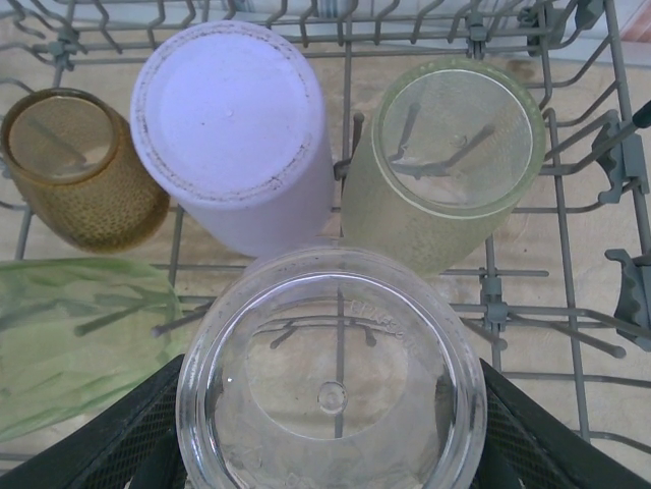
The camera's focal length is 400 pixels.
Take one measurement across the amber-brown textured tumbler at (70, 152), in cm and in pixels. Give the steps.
Actual span ≈ 9.1 cm
Opposite edges: (36, 92), (124, 248)
Span in the image = √((124 - 36)² + (248 - 92)²) = 179 px
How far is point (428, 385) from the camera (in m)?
0.083
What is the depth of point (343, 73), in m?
0.322
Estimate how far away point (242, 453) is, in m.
0.080
